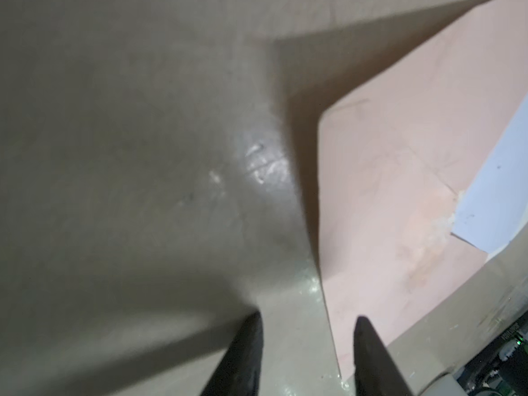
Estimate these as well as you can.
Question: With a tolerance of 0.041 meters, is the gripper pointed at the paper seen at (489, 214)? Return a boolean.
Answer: False

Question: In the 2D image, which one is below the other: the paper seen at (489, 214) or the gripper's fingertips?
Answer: The gripper's fingertips

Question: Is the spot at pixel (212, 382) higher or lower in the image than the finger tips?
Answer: Lower

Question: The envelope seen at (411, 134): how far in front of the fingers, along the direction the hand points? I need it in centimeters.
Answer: 2.4 centimeters

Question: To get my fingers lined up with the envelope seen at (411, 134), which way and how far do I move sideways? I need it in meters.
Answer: Right 0.033 meters

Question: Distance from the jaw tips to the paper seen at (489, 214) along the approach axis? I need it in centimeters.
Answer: 7.1 centimeters

